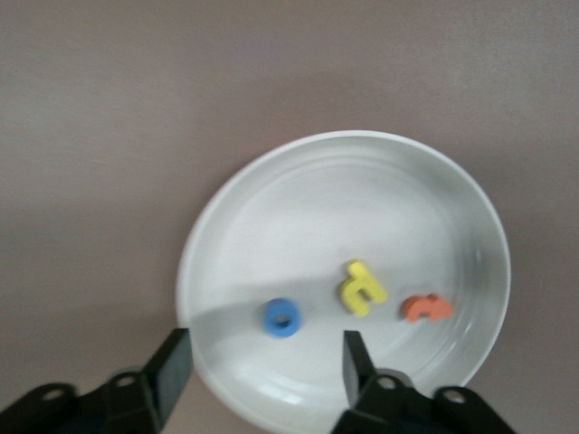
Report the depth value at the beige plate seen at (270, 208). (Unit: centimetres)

21.1 centimetres

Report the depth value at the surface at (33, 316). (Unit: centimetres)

22.2 centimetres

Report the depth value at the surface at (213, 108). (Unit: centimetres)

20.3 centimetres

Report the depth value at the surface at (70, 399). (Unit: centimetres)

10.4 centimetres

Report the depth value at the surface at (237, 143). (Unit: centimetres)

20.8 centimetres

